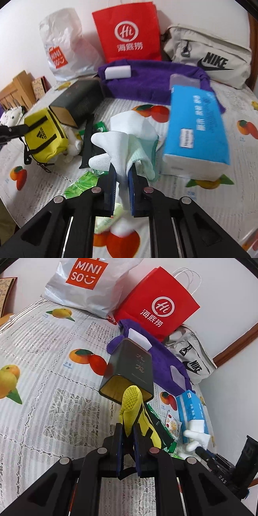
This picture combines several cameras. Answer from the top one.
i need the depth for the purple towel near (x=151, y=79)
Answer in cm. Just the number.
34.7
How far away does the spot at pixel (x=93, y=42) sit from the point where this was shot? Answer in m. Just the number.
0.438
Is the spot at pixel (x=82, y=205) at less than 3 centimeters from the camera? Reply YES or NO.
NO
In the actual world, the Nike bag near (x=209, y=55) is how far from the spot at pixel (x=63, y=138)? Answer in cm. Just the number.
46.3
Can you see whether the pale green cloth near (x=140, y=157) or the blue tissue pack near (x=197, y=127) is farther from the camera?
blue tissue pack
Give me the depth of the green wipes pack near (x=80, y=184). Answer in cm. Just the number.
14.0
